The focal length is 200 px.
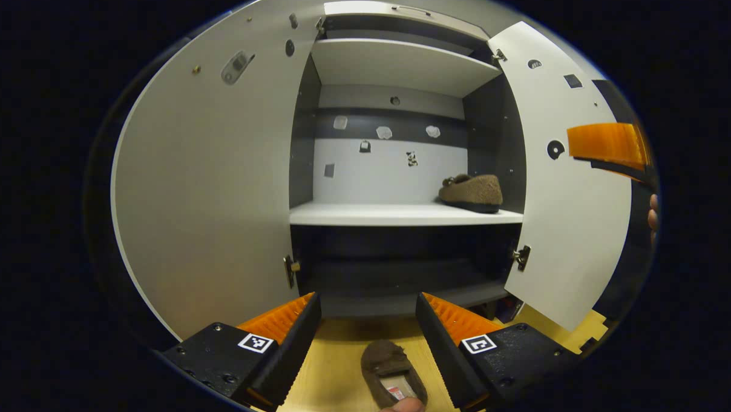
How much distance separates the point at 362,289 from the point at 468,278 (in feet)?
0.831

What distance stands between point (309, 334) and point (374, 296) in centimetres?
26.6

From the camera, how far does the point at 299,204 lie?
1.356 feet

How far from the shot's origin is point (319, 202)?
0.550 m

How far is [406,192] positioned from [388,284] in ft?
1.022

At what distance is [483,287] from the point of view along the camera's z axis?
0.332m

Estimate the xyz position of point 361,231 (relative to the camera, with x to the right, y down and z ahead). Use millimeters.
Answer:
(-11, 78, 527)

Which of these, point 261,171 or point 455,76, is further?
point 455,76

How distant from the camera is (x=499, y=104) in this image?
1.135ft

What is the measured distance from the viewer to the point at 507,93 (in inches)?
11.77

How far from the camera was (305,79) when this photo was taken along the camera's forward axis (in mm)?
327

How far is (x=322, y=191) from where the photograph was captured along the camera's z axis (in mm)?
553

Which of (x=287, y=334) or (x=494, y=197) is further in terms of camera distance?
(x=494, y=197)

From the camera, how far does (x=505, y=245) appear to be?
35.3 centimetres

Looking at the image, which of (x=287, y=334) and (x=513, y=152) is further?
(x=513, y=152)

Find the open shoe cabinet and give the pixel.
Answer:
(406,64)

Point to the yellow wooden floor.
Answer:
(333, 379)

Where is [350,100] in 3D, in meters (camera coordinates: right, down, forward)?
(-0.048, -0.362, 0.507)

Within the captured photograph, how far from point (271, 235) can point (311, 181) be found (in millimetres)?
340

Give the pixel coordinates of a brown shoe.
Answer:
(393, 373)
